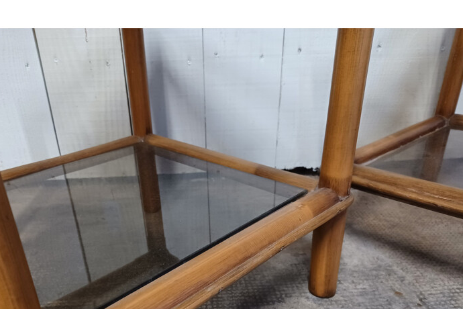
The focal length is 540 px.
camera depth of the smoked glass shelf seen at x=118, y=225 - 26in
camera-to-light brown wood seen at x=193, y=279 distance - 20in
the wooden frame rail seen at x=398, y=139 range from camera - 34in
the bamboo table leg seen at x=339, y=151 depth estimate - 25in
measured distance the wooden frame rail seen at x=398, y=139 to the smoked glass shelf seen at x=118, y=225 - 19in
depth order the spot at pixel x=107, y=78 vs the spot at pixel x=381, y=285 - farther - The spot at pixel x=107, y=78
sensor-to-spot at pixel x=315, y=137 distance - 45in
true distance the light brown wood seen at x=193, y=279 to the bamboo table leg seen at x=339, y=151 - 10in
